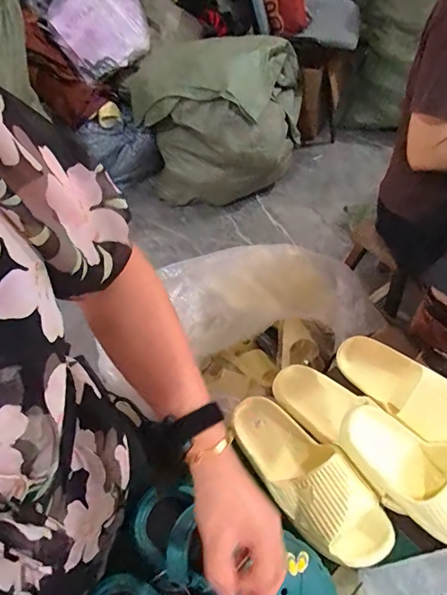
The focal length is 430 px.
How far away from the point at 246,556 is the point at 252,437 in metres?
0.288

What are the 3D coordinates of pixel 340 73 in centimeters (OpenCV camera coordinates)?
(54.0, -104.1, 197.3)

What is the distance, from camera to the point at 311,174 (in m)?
2.061

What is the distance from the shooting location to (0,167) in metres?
0.249

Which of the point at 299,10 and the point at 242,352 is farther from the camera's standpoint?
the point at 299,10

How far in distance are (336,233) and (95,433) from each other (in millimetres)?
1486

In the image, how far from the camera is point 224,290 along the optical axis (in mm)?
1220

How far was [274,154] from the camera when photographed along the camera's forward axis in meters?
1.739

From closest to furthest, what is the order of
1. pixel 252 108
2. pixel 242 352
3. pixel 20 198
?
1. pixel 20 198
2. pixel 242 352
3. pixel 252 108

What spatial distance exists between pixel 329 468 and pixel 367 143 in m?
1.924

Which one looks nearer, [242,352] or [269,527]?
[269,527]

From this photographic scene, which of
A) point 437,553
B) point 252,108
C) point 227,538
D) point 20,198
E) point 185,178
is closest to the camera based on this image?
point 20,198

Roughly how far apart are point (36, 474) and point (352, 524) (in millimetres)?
411

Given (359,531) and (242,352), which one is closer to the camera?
(359,531)

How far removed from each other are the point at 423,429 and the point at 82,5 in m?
1.965

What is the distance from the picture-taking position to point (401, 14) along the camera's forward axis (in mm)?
1960

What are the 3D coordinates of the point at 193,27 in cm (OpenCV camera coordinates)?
(-12.2, -110.4, 174.1)

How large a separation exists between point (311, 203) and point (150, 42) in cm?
99.7

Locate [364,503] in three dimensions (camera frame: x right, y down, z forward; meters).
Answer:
(0.178, 0.262, 0.540)

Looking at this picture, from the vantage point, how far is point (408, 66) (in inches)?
74.93

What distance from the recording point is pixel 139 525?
52.3cm

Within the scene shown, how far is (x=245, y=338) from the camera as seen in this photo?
119.3cm

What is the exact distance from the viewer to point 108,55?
5.756ft
